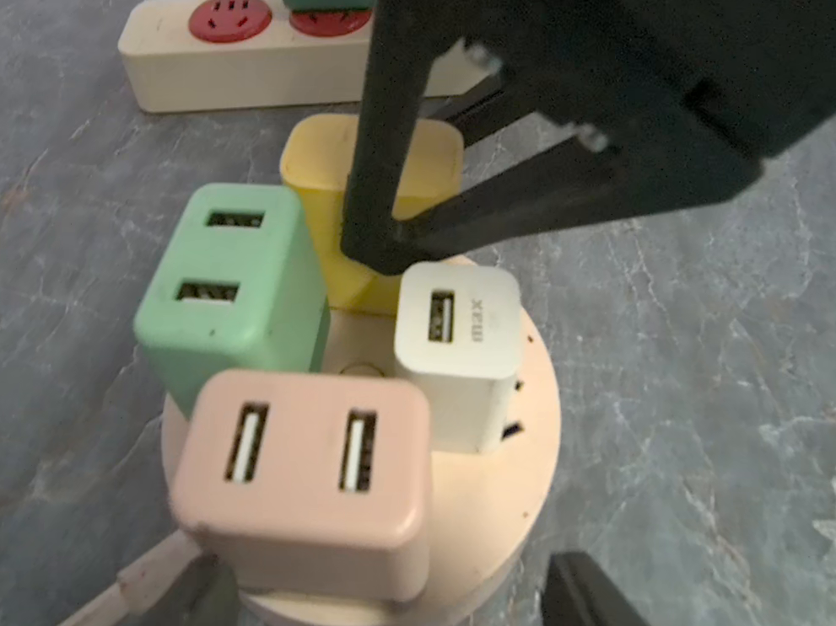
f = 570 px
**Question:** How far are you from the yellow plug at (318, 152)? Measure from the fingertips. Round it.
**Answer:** around 8 cm

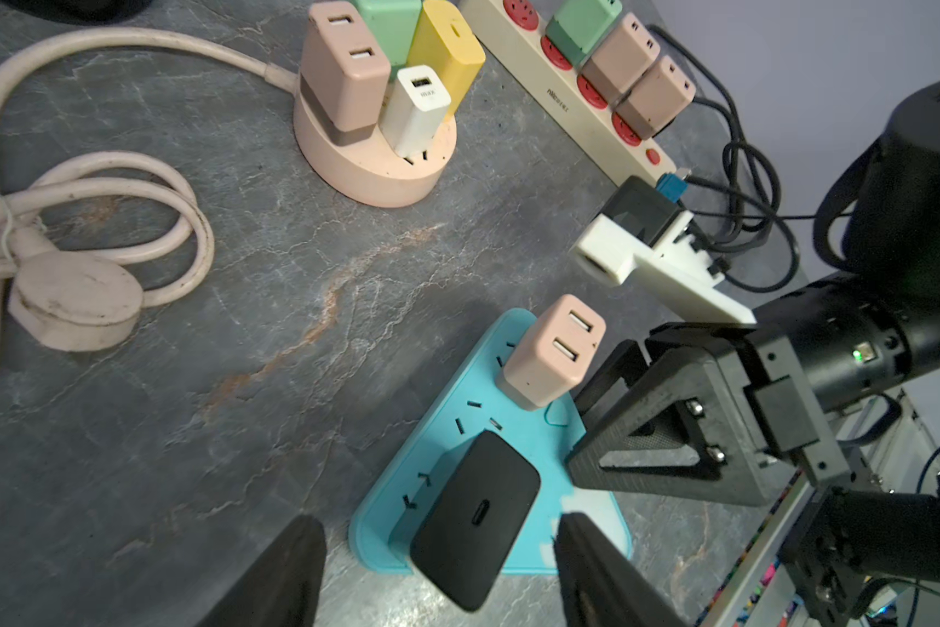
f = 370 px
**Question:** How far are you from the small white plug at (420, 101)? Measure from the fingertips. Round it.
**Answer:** around 19 cm

